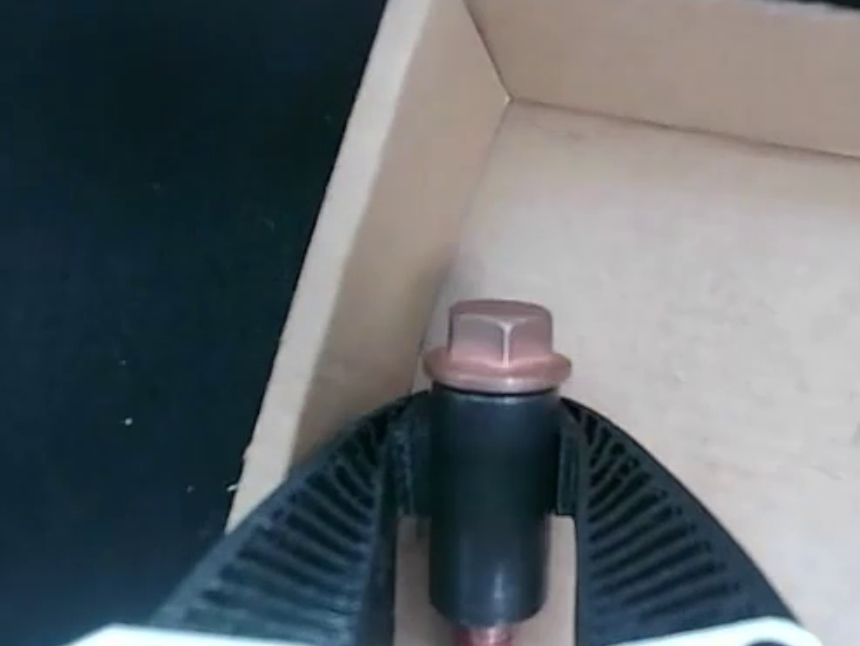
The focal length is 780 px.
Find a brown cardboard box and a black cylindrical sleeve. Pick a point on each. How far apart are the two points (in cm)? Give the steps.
Brown cardboard box: pixel (742, 54), depth ≈ 12.2 cm
Black cylindrical sleeve: pixel (491, 530), depth ≈ 11.6 cm
Gap across the image ≈ 8.1 cm
Depth gap = 12.2 - 11.6 = 0.6 cm
Straight-line distance = sqrt(gap across the image^2 + depth gap^2) = sqrt(8.1^2 + 0.6^2) = 8.1 cm
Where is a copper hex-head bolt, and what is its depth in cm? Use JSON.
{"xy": [498, 345], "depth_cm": 11.4}
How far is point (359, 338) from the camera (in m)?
0.117
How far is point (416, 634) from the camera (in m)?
0.129
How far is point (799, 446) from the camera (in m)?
0.134
